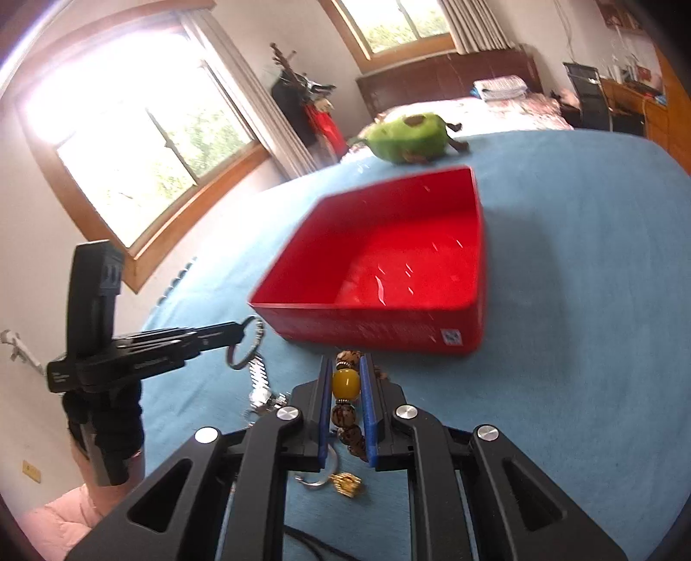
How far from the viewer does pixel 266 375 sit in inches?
11.91

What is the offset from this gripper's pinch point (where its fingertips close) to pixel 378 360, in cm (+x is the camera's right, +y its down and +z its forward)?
(3.1, 2.7, 12.2)

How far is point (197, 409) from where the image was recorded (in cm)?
31.4

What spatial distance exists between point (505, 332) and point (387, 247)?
0.668 feet

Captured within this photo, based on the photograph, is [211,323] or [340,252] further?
[211,323]

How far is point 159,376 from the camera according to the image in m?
0.420

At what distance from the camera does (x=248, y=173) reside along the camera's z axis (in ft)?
5.703

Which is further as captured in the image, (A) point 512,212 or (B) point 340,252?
(B) point 340,252

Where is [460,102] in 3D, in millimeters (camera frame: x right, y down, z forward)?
(960, -1595, 1624)

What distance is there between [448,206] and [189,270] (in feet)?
2.424

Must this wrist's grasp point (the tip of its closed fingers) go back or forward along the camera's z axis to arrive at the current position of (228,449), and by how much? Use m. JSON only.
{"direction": "back", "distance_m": 0.070}

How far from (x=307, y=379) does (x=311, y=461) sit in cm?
22.0

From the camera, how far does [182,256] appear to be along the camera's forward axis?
136.2cm

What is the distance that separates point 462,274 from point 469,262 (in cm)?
2.1

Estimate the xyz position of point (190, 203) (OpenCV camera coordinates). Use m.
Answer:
(-0.967, -0.571, 1.388)

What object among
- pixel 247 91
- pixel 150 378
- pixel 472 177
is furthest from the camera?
pixel 247 91

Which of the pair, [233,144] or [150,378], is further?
[233,144]

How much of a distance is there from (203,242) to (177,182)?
466mm

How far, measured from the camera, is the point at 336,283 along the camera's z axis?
0.357 meters

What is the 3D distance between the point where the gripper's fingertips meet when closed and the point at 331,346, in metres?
0.164

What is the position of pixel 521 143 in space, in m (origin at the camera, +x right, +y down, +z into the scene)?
(0.366, -0.314, 0.391)

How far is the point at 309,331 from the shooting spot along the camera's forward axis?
0.286 metres

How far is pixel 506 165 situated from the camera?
14.24 inches

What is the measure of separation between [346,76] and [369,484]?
3.016 metres

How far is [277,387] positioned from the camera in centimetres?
28.2

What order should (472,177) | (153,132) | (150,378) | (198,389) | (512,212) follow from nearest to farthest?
(472,177), (512,212), (198,389), (150,378), (153,132)

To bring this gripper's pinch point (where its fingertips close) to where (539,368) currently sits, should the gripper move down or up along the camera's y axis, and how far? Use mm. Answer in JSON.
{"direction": "down", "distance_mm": 24}
